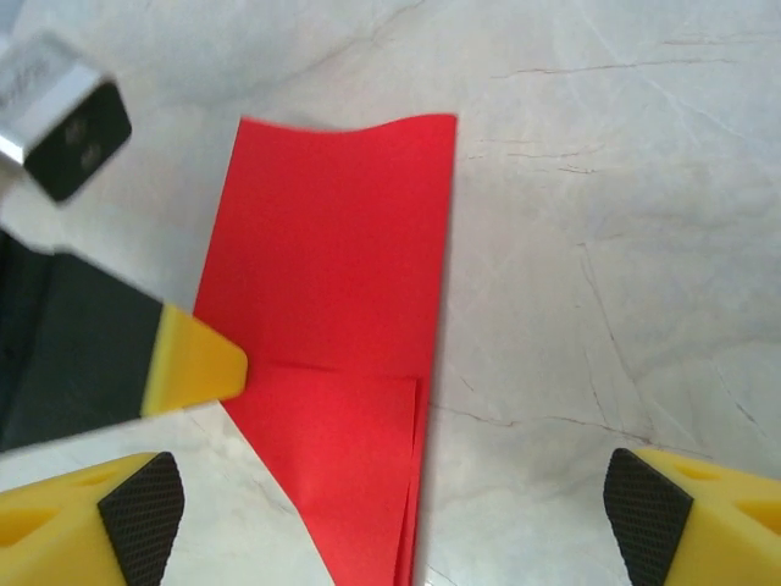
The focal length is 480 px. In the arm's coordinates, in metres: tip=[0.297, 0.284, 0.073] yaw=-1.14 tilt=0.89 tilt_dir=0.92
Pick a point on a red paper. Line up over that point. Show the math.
Red paper: at (323, 269)
Going straight down, the gripper lands at: (496, 461)
Error right in the image ≈ -0.062 m
Error up in the image ≈ 0.071 m
Image right, in the arm's axes = (cos(yaw), sin(yaw)) = (cos(-1.14), sin(-1.14)) = (0.418, -0.909)
Image up, in the arm's axes = (-sin(yaw), cos(yaw)) = (0.909, 0.418)
Move = error right × image right + error up × image up = -0.062 × (0.418, -0.909) + 0.071 × (0.909, 0.418) = (0.039, 0.086) m
New position = tip + move = (0.297, 0.284) + (0.039, 0.086) = (0.336, 0.370) m
Length of the move = √(0.039² + 0.086²) = 0.094 m
Already lined up (within 0.02 m)? 0.094 ≥ 0.02, so no
